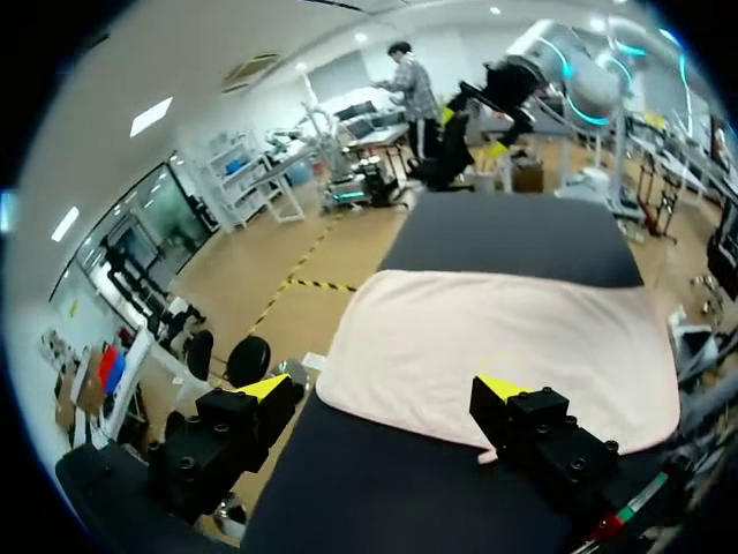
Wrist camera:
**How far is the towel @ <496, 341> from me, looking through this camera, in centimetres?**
38.8 cm

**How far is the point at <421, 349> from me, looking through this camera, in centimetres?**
42.9 cm

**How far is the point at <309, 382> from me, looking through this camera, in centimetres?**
133.2 cm

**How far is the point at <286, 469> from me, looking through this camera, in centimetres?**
33.1 cm

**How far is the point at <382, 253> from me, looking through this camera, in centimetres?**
193.2 cm

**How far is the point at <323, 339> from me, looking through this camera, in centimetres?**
152.2 cm

